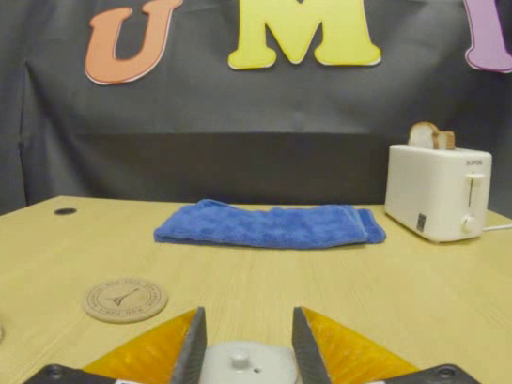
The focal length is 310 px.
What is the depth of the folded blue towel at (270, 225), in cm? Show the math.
Actual size ≈ 37.5 cm
Opposite edges: (166, 221), (383, 230)
Size in pixels = √((383 - 166)² + (230 - 221)²) = 217 px
Distance from the camera = focal length · actual size / size in pixels = 310 · 37.5 / 217 = 53.6 cm
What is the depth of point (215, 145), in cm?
75.6
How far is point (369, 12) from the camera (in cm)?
56.0
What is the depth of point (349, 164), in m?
0.685
